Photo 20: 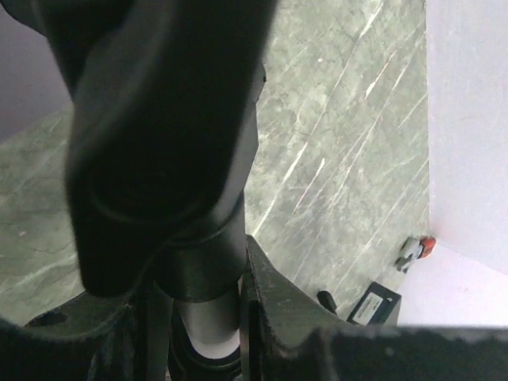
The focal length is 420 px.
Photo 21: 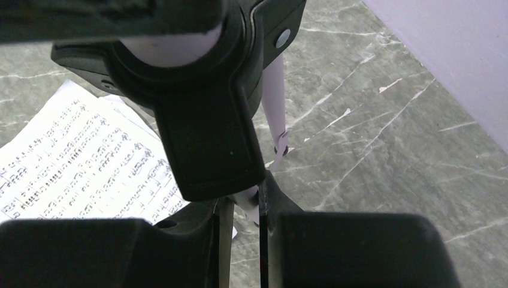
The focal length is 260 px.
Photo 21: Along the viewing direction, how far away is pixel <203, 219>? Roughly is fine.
The camera is 77 mm from pixel <203, 219>.
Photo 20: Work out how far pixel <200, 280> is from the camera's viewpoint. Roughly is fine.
I'd say 94 mm.
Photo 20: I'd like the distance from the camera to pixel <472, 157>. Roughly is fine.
Somewhere near 540 mm.
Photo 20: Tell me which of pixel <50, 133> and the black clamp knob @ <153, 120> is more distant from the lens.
The farther one is pixel <50, 133>.
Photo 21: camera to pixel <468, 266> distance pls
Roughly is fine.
Its depth is about 351 mm.
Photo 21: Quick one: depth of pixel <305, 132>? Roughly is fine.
Maybe 403 mm.
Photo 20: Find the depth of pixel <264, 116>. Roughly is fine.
240 mm.
